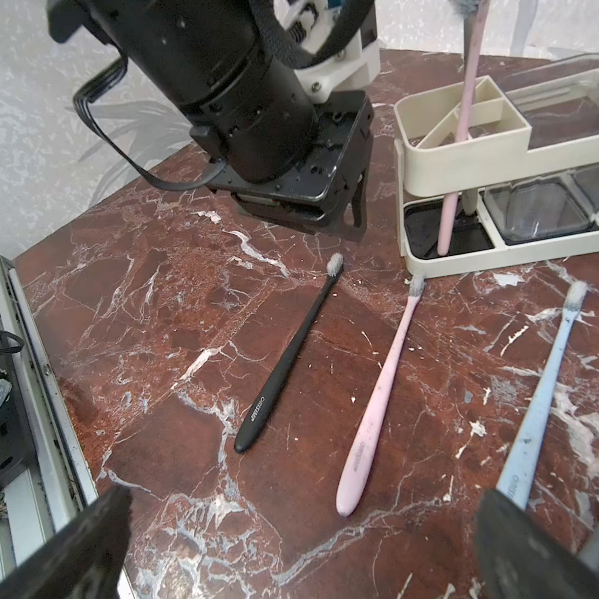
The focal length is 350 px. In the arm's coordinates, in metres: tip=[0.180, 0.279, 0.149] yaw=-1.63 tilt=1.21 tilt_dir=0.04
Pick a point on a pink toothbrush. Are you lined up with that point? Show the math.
Pink toothbrush: at (368, 434)
Going straight down, the gripper lands at: (366, 575)
Error right in the picture ≈ 0.011 m
Error up in the picture ≈ 0.069 m
Picture right, in the arm's axes = (cos(yaw), sin(yaw)) = (cos(-1.63), sin(-1.63)) = (-0.059, -0.998)
Picture up, in the arm's axes = (-sin(yaw), cos(yaw)) = (0.998, -0.059)
Move = error right × picture right + error up × picture up = 0.011 × (-0.059, -0.998) + 0.069 × (0.998, -0.059) = (0.068, -0.015) m
New position = tip + move = (0.180, 0.279) + (0.068, -0.015) = (0.248, 0.264) m
Distance to move = √(0.068² + (-0.015)²) = 0.070 m
Lined up (within 0.02 m)? 0.070 ≥ 0.02, so no
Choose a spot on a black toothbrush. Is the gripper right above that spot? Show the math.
Black toothbrush: at (256, 415)
Going straight down, the gripper lands at: (366, 575)
Error right in the picture ≈ -0.070 m
Error up in the picture ≈ 0.091 m
Picture right, in the arm's axes = (cos(yaw), sin(yaw)) = (cos(-1.63), sin(-1.63)) = (-0.059, -0.998)
Picture up, in the arm's axes = (-sin(yaw), cos(yaw)) = (0.998, -0.059)
Move = error right × picture right + error up × picture up = -0.070 × (-0.059, -0.998) + 0.091 × (0.998, -0.059) = (0.095, 0.064) m
New position = tip + move = (0.180, 0.279) + (0.095, 0.064) = (0.275, 0.343) m
Distance to move = √(0.095² + 0.064²) = 0.115 m
Lined up (within 0.02 m)? 0.115 ≥ 0.02, so no
